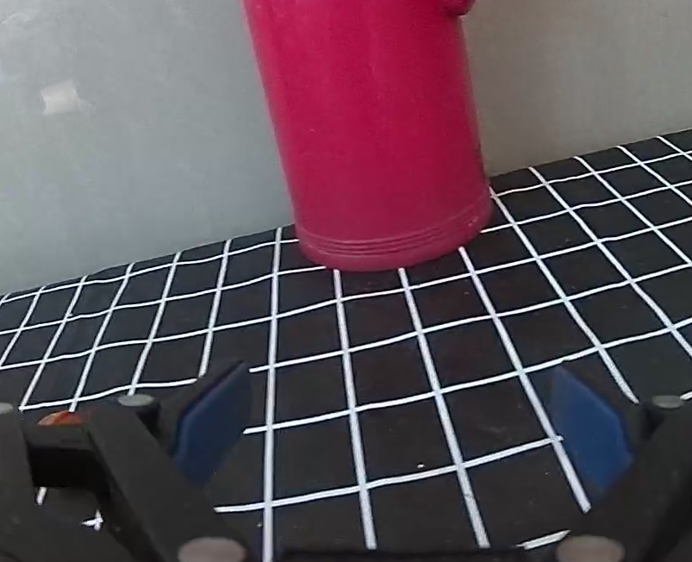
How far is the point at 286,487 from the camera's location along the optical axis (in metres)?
0.254

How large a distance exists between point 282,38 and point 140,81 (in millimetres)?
154

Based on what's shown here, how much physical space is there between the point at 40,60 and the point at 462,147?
0.322 meters

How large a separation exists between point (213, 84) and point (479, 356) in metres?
0.285

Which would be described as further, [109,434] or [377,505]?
[377,505]

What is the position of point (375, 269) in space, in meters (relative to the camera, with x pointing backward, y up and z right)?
(-0.388, 0.007, 0.018)

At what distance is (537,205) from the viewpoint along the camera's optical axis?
0.415m

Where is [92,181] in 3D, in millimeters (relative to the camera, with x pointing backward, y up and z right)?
(-478, 75, -202)

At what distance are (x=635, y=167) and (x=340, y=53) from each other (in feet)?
0.783

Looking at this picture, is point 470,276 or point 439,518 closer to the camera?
point 439,518

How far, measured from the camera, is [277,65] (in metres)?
0.359

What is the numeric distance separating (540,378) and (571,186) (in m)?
0.200

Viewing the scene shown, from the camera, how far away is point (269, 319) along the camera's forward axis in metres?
0.369

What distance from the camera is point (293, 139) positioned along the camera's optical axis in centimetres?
38.2

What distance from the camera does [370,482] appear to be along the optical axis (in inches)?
9.71

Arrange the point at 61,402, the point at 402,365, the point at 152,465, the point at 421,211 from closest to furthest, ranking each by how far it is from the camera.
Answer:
1. the point at 152,465
2. the point at 402,365
3. the point at 61,402
4. the point at 421,211

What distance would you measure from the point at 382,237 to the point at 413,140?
0.061m

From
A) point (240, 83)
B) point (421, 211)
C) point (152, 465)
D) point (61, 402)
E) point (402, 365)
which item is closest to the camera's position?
point (152, 465)

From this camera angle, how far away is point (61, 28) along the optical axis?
16.62 inches

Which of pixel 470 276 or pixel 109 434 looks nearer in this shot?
pixel 109 434

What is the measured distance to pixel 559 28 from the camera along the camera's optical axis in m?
0.446

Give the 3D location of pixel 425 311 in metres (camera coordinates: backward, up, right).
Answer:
(-0.340, -0.016, 0.042)

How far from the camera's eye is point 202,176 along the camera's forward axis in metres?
0.482
